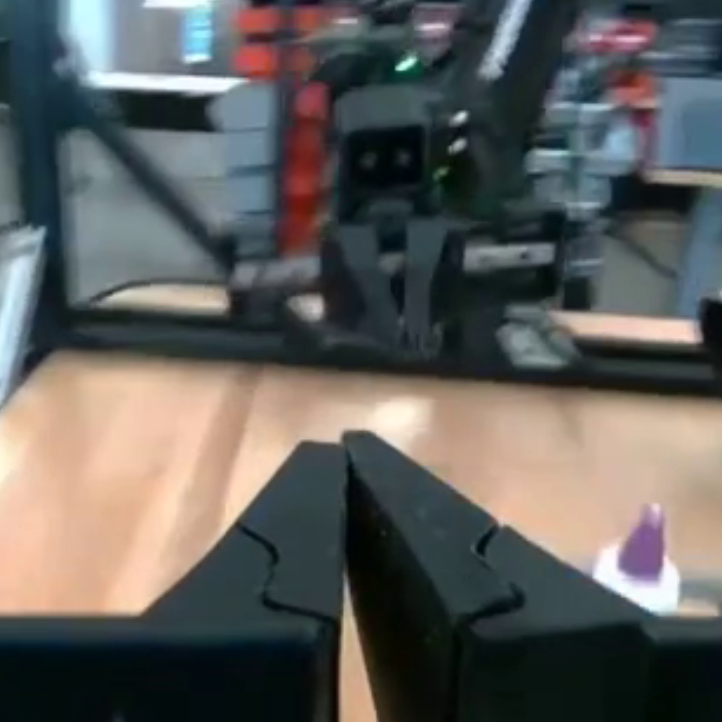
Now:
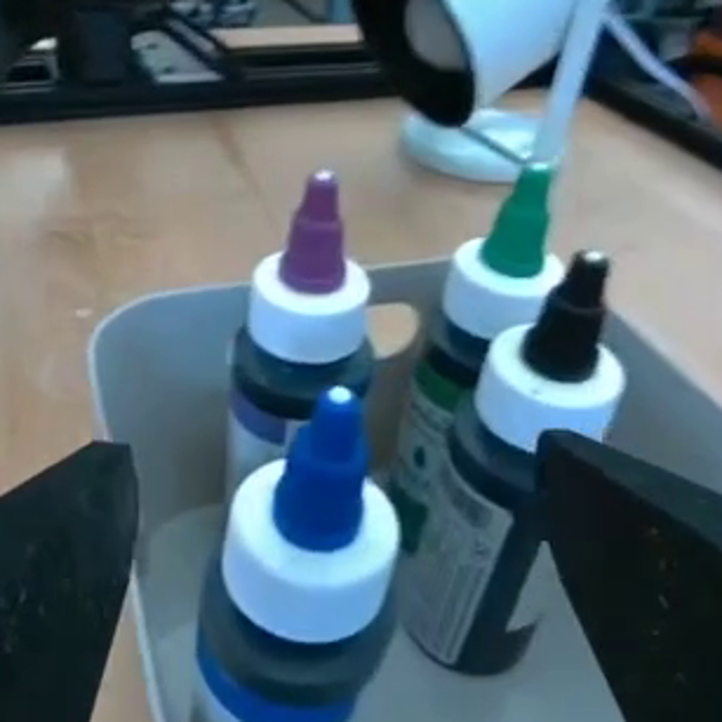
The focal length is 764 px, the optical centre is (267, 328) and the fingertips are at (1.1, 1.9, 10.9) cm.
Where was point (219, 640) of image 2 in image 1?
out of view
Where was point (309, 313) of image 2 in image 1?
[633, 598]
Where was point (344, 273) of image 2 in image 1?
[662, 573]
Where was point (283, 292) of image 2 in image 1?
[619, 582]
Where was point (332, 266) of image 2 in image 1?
[655, 568]
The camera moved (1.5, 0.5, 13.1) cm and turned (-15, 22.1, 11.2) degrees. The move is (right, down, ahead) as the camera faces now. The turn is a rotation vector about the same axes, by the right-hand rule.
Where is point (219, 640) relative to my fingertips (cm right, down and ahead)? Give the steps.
Same point in image 1: out of view, so can't triangulate
Estimated depth: about 12.9 cm
Right of the camera = (x - centre x) * depth / focal length = (219 - 267) * 12.9 / 764 = -0.8 cm
Down from the camera = (y - centre y) * depth / focal length = (640 - 328) * 12.9 / 764 = 5.3 cm
From the fingertips = (right, down, depth) - fingertips = (-0.8, 5.3, 12.9) - (1.1, 1.9, 10.9) = (-1.9, 3.4, 2.0) cm
Between the fingers? no
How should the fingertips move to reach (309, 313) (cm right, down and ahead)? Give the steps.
Same point in image 1: (633, 598)
Lens distortion: small
With the camera's turn undone = (633, 598) rotated by (15, -22.1, -11.2) degrees = (326, 333)
Parallax in y = 333 - 313 = 20 px
Pixels from centre = 333 - 328 = 5 px
Depth = (focal length * move down - pixels from centre * move ahead) / parallax = (764 * 0.5 - 5 * 13.1) / 20 = (382 - 65.5) / 20 = 316.5 / 20 = 15.8 cm
Right of the camera = (x - centre x) * depth / focal length = (309 - 267) * 15.8 / 764 = 0.9 cm
Down from the camera = (y - centre y) * depth / focal length = (313 - 328) * 15.8 / 764 = -0.3 cm
From the fingertips = (right, down, depth) - fingertips = (0.9, -0.3, 15.8) - (1.1, 1.9, 10.9) = (-0.2, -2.2, 4.9) cm
Between the fingers? no
